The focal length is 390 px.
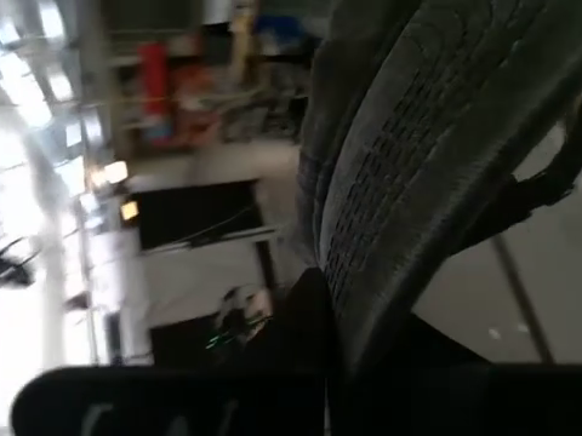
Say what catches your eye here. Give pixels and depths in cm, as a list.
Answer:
- ribbed cloth (416, 182): 7.4 cm

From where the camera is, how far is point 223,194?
4.867m

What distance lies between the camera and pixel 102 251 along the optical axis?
3.923 m

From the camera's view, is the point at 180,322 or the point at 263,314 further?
the point at 180,322

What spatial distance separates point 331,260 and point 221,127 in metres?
3.433

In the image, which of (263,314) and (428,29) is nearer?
(428,29)

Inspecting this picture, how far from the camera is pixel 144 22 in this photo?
12.418 ft

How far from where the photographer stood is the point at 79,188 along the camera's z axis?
3.884m

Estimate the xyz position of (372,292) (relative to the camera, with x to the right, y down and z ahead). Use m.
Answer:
(0.016, 0.014, 0.076)

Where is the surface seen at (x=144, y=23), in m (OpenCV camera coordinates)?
(-1.402, -1.870, 3.787)

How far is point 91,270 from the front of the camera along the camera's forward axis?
12.534 ft

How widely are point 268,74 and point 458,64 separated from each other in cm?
316.0

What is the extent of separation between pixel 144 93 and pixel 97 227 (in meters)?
1.857

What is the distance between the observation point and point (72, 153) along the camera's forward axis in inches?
152.81

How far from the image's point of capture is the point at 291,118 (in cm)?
349.3

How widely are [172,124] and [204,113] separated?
10.89 inches

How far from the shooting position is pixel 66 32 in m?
3.655

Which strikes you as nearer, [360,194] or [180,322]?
[360,194]
